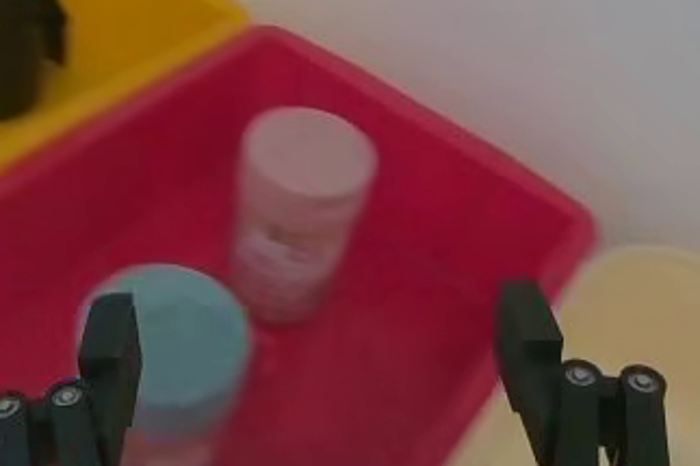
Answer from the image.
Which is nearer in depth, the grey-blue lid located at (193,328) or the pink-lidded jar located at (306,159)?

The grey-blue lid.

